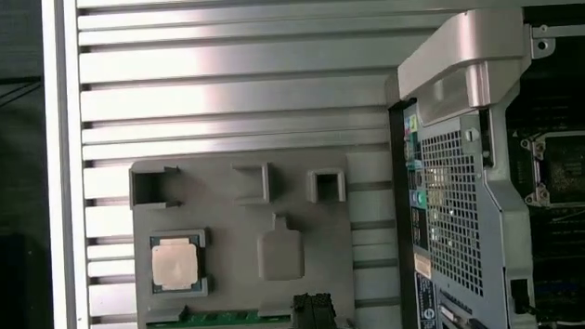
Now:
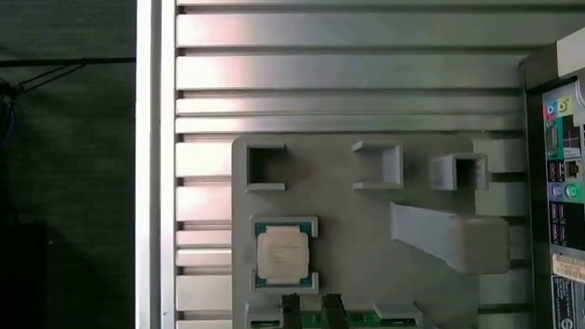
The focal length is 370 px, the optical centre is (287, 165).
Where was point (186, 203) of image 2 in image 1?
[95, 222]
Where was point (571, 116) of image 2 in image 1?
[416, 132]
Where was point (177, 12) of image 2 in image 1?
[80, 52]
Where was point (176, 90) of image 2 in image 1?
[82, 122]
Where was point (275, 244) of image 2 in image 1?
[168, 255]
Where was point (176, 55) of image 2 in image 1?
[80, 90]
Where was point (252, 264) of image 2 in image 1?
[149, 273]
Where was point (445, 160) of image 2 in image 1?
[310, 175]
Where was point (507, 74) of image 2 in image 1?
[375, 93]
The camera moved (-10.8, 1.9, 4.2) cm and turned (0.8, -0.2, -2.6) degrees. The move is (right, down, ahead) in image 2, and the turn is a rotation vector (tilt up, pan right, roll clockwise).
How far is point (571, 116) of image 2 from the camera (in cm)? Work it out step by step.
Same point in image 1: (416, 132)
Lens distortion: small
Corrected for the turn = (416, 132) rotated by (-0.8, 0.2, 2.6) degrees = (419, 143)
Shift in x = 419 - 571 = -152 px
Pixels from centre = 419 - 287 = 132 px
Depth = (focal length × move right - pixels from centre × move ahead) / shift = (370 × (-10.8) - 132 × 4.2) / (-152) = (-3996 - 554.4) / (-152) = -4550.4 / (-152) = 29.9 cm
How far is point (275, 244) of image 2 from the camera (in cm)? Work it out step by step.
Same point in image 1: (168, 255)
Lens distortion: small
Corrected for the turn = (168, 255) rotated by (-0.8, 0.2, 2.6) degrees = (165, 255)
Shift in x = 165 - 275 = -110 px
Pixels from centre = 165 - 287 = -122 px
Depth = (focal length × move right - pixels from centre × move ahead) / shift = (370 × (-10.8) - (-122) × 4.2) / (-110) = (-3996 - (-512.4)) / (-110) = -3483.6 / (-110) = 31.7 cm
